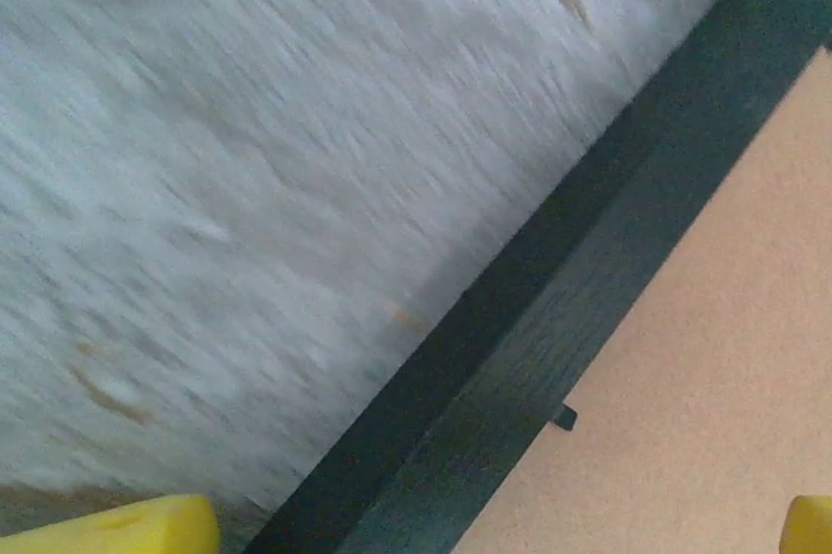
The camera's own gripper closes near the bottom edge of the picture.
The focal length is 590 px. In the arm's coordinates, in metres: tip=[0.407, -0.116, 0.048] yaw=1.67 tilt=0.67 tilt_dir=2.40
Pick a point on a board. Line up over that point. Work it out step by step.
Board: at (785, 323)
Spot straight below the gripper: (466, 508)
Offset right in the picture ≈ 0.119 m
Offset up in the picture ≈ 0.027 m
Picture right, in the arm's axes = (cos(yaw), sin(yaw)) = (cos(1.67), sin(1.67)) = (-0.099, 0.995)
Picture up, in the arm's axes = (-sin(yaw), cos(yaw)) = (-0.995, -0.099)
Move = offset right × picture right + offset up × picture up = 0.119 × (-0.099, 0.995) + 0.027 × (-0.995, -0.099) = (-0.039, 0.116) m
Target = tip + move = (0.407, -0.116) + (-0.039, 0.116) = (0.368, 0.000) m
Distance to move = √((-0.039)² + 0.116²) = 0.122 m
Lined up before the move (within 0.02 m)? 0.122 ≥ 0.02, so no
